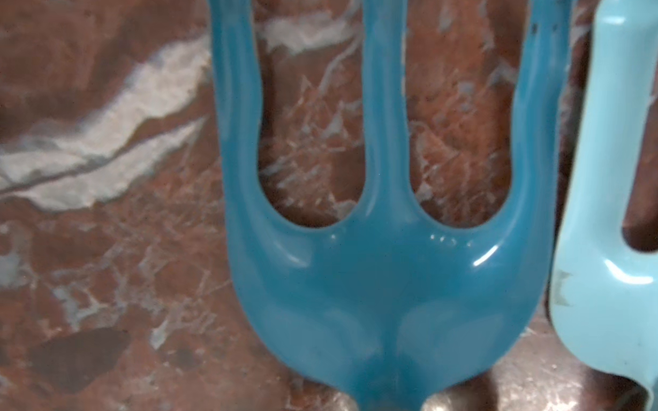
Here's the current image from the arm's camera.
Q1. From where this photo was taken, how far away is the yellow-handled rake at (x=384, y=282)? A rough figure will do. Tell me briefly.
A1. Depth: 7 centimeters.

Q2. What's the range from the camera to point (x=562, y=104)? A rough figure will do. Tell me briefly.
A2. 7 centimeters from the camera.

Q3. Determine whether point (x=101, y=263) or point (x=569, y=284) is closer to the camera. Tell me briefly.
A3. point (x=569, y=284)

